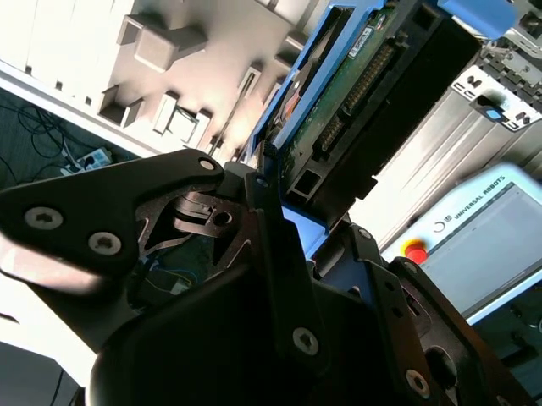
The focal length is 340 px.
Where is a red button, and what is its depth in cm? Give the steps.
Location: (417, 253)
Endpoints: (409, 245), (424, 260)
Apparent size = √((424 − 409)² + (260 − 245)²) = 21 px
Physical size ≈ 3.1 cm
Distance = focal length × physical size / apparent size = 340 × 3.1 / 21 = 50.2 cm
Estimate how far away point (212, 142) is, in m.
0.450
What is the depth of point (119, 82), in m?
0.425
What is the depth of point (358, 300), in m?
0.095
